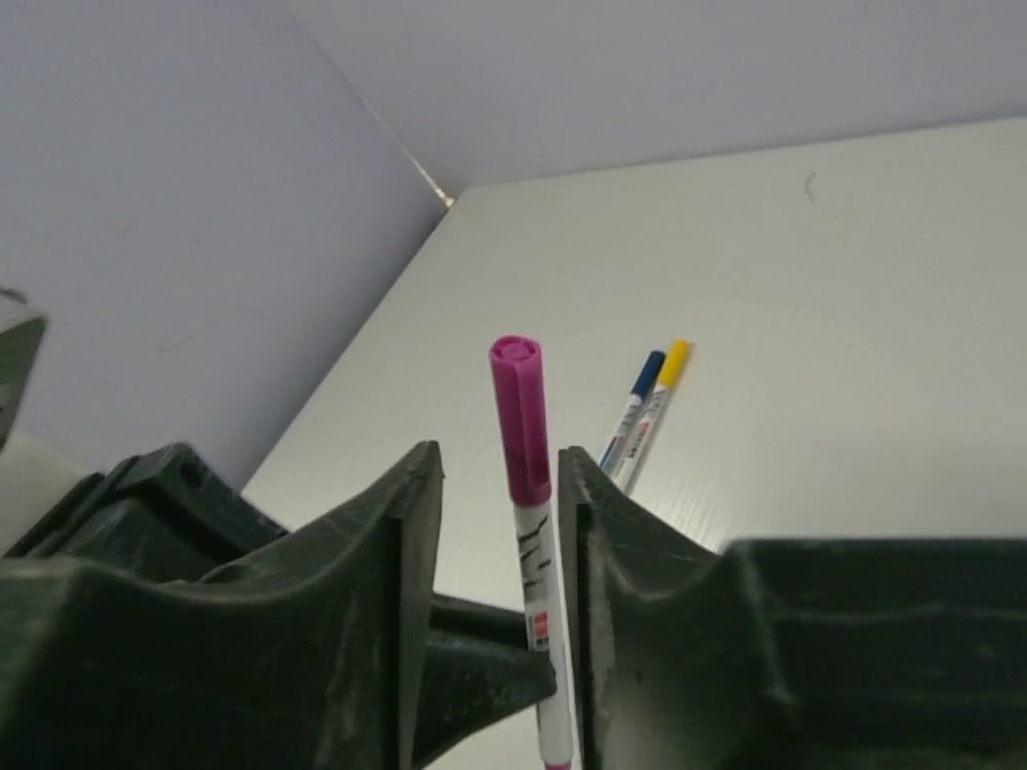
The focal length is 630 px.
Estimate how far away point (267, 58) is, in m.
0.71
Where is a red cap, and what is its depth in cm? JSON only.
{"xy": [515, 356], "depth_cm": 14.5}
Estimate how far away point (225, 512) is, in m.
0.17
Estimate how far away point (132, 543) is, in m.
0.14
